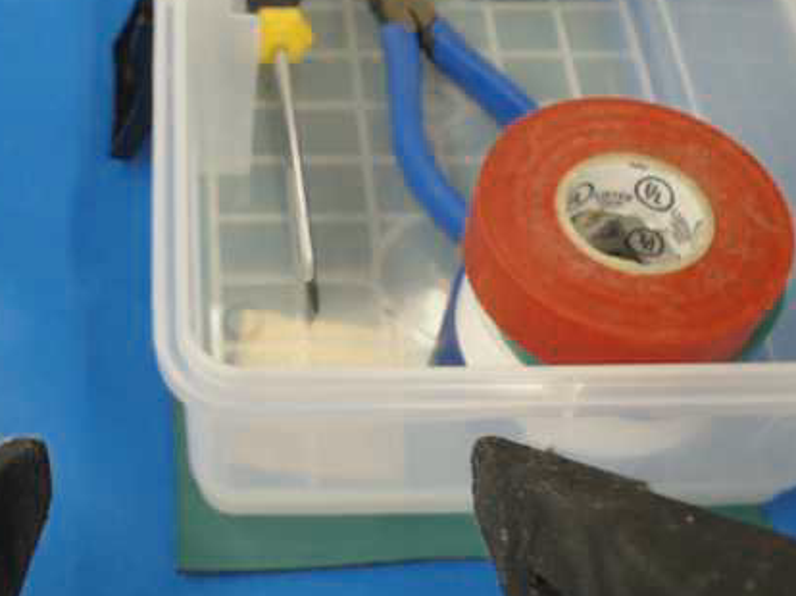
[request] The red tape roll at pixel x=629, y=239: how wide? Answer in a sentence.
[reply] The estimated width of the red tape roll at pixel x=629, y=239 is 74 millimetres.
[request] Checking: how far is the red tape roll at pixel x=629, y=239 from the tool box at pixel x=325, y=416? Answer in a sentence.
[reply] The real-world distance between the red tape roll at pixel x=629, y=239 and the tool box at pixel x=325, y=416 is approximately 89 millimetres.
